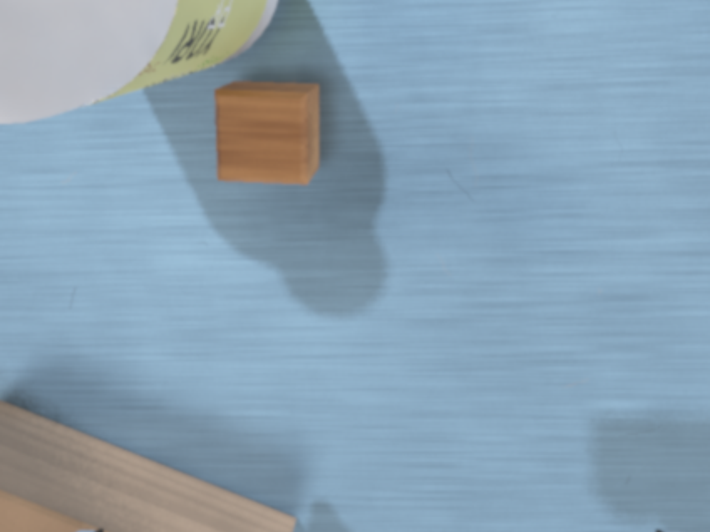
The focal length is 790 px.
- how far away is the block near (x=267, y=131) from the camera in this shot
(A) 99 millimeters
(B) 208 millimeters
- (B)
- Give the depth of the point at (x=684, y=74) relative to the camera.
(A) 428 millimeters
(B) 55 millimeters
(C) 109 millimeters
(D) 215 millimeters
- (D)
- Say how far the point at (x=576, y=352) is from the point at (x=444, y=49).
(A) 24 millimeters
(B) 102 millimeters
(C) 12 millimeters
(D) 49 millimeters
- (B)
- Estimate how far from the lens the point at (x=318, y=491) is.
(A) 645 millimeters
(B) 271 millimeters
(C) 418 millimeters
- (B)
- Checking: how far is the point at (x=416, y=325) from my camera right now?
(A) 129 millimeters
(B) 248 millimeters
- (B)
- How far does the point at (x=444, y=49) lie from the point of view of this shot?
(A) 220 millimeters
(B) 926 millimeters
(C) 1900 millimeters
(D) 451 millimeters
- (A)
- Depth to the point at (x=417, y=419), please.
(A) 144 millimeters
(B) 259 millimeters
- (B)
- Let me check the distance from the point at (x=416, y=325) to the block near (x=267, y=131).
(A) 124 millimeters
(B) 51 millimeters
(C) 80 millimeters
- (C)
